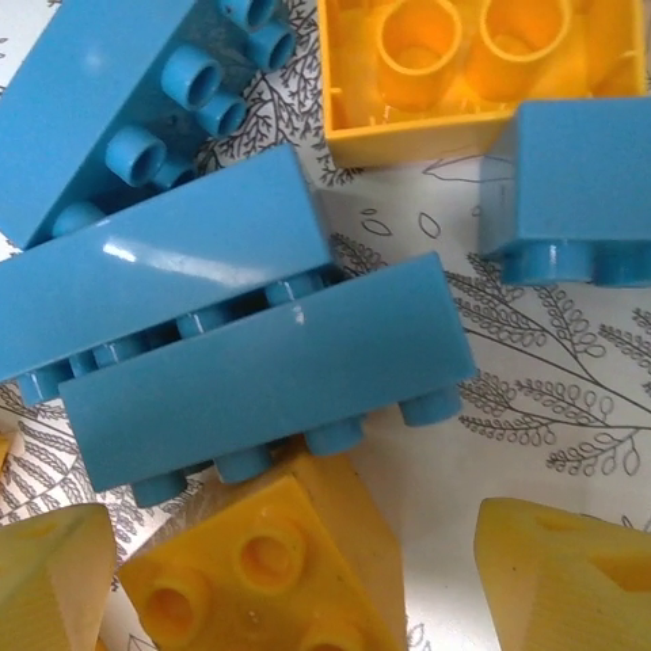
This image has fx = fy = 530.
How far are the pincers' tips from the yellow brick located at (271,563)? Measure in cm. Return JSON. -> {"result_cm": 1.9}
